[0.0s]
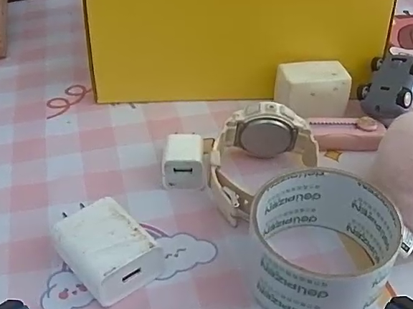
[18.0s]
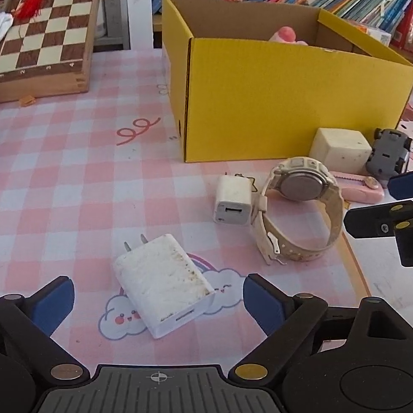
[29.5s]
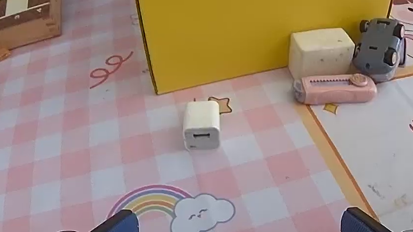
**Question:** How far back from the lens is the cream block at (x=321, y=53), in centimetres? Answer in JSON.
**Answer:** {"answer_cm": 30.6}

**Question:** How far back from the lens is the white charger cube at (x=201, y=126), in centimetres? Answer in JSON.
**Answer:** {"answer_cm": 26.2}

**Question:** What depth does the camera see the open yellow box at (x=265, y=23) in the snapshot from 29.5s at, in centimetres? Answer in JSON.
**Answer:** {"answer_cm": 30.2}

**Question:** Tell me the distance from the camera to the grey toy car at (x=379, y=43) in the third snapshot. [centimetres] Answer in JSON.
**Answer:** {"answer_cm": 30.9}

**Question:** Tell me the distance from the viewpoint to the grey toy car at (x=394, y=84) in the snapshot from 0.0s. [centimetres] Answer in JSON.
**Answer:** {"answer_cm": 39.1}

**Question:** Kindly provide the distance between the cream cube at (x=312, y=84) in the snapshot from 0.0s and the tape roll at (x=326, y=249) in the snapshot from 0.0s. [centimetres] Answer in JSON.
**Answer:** {"answer_cm": 13.6}

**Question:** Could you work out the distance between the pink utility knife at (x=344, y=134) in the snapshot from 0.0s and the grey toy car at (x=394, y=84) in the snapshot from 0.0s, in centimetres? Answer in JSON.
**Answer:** {"answer_cm": 5.9}

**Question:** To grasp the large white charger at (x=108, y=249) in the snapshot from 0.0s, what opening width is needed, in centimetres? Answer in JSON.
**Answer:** {"answer_cm": 4.6}

